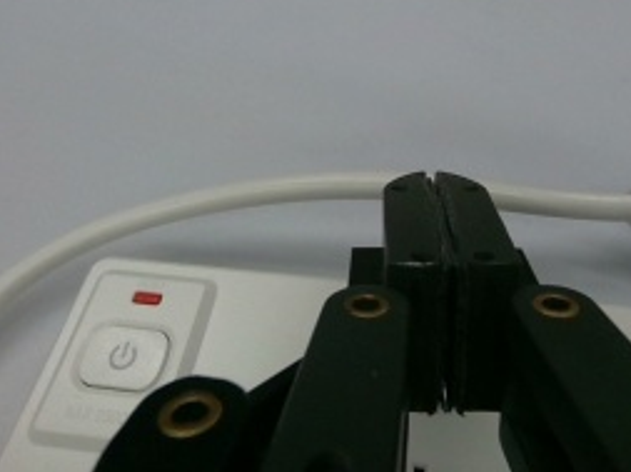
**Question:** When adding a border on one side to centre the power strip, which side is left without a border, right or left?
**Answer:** right

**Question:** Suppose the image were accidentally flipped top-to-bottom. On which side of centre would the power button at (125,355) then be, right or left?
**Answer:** left

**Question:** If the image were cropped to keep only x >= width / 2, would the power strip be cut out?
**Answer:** yes

